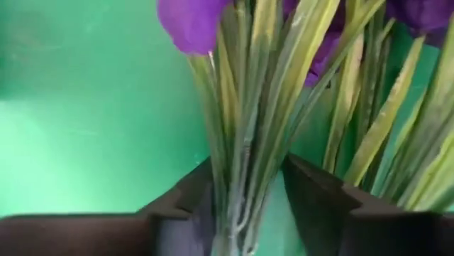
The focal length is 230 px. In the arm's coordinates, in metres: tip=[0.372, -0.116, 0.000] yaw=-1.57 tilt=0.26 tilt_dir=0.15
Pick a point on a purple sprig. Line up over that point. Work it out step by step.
Purple sprig: pixel (256, 107)
Where the gripper would land: (248, 166)
Offset right in the image ~ 0.001 m
Offset up in the image ~ 0.028 m
Image right, in the arm's axes = (cos(yaw), sin(yaw)) = (cos(-1.57), sin(-1.57)) = (0.001, -1.000)
Image up, in the arm's axes = (-sin(yaw), cos(yaw)) = (1.000, 0.001)
Move = offset right * image right + offset up * image up = 0.001 * (0.001, -1.000) + 0.028 * (1.000, 0.001) = (0.028, -0.001) m
New position = tip + move = (0.372, -0.116) + (0.028, -0.001) = (0.400, -0.117) m
Length of the move = sqrt(0.028**2 + (-0.001)**2) = 0.028 m
Already lined up (within 0.02 m)? 0.028 >= 0.02, so no
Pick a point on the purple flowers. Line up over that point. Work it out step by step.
Purple flowers: pixel (284, 107)
Where the gripper would land: (248, 166)
Offset right in the image ~ 0.012 m
Offset up in the image ~ 0.028 m
Image right, in the arm's axes = (cos(yaw), sin(yaw)) = (cos(-1.57), sin(-1.57)) = (0.001, -1.000)
Image up, in the arm's axes = (-sin(yaw), cos(yaw)) = (1.000, 0.001)
Move = offset right * image right + offset up * image up = 0.012 * (0.001, -1.000) + 0.028 * (1.000, 0.001) = (0.028, -0.012) m
New position = tip + move = (0.372, -0.116) + (0.028, -0.012) = (0.400, -0.128) m
Length of the move = sqrt(0.028**2 + (-0.012)**2) = 0.030 m
Already lined up (within 0.02 m)? 0.030 >= 0.02, so no
